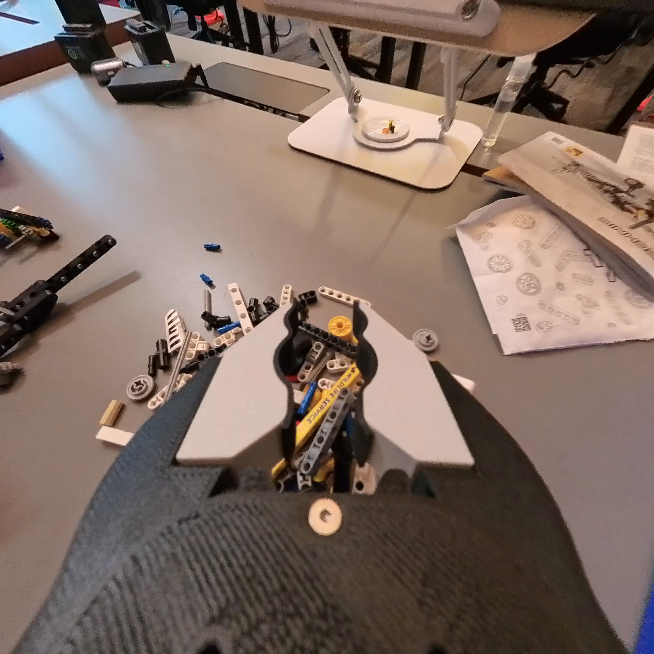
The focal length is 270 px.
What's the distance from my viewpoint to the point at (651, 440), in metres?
0.175 m
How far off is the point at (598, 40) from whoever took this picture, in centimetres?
119.5 cm
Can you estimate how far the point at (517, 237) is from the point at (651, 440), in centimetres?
16.7 cm
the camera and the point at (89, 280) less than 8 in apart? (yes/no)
No
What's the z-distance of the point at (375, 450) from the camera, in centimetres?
7.2 cm
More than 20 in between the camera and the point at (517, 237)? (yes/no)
No
